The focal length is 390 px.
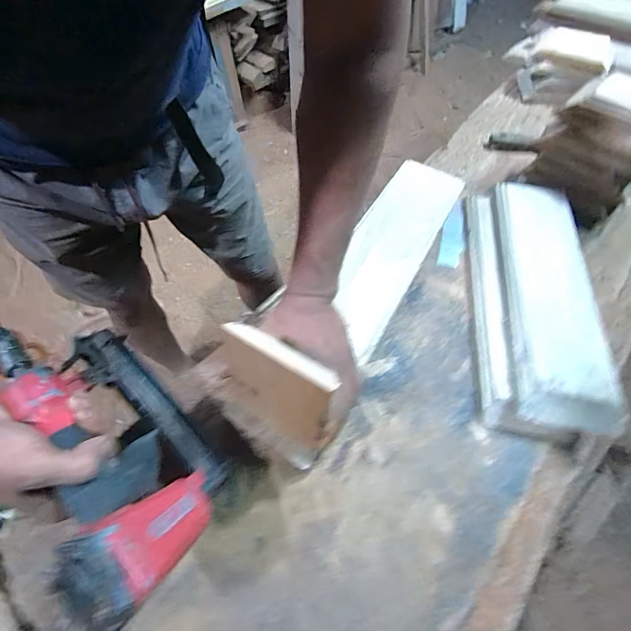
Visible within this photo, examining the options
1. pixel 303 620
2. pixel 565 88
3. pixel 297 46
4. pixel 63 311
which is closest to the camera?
pixel 303 620

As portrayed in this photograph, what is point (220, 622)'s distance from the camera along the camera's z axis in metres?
0.36

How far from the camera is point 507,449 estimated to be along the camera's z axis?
0.46 metres

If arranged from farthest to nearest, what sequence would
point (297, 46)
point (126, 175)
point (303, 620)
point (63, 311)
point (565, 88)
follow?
point (297, 46) → point (63, 311) → point (565, 88) → point (126, 175) → point (303, 620)

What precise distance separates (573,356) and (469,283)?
163 mm

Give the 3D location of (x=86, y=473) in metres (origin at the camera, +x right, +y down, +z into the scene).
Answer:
(-0.164, 0.113, 0.269)

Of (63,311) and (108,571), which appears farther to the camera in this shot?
(63,311)

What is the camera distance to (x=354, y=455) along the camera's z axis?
1.454ft

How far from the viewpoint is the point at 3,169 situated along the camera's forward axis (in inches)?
16.37

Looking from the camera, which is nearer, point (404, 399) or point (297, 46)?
point (404, 399)

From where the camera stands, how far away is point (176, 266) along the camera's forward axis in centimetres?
130.8

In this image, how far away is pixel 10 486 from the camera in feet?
0.84

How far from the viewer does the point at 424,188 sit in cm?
62.7

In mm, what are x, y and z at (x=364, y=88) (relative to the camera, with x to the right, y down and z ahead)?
(40, -188, 313)

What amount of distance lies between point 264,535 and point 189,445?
0.384 ft

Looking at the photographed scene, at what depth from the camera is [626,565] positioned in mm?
1234

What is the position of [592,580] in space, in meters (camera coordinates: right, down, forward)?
(0.770, 0.740, 1.205)

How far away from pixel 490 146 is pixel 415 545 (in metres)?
0.72

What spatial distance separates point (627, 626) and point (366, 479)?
1226 millimetres

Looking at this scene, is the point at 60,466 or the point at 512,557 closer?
the point at 60,466

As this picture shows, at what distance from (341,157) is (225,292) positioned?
1006 mm

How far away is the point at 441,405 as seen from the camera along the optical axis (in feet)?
1.60

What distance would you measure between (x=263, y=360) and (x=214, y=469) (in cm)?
12.2
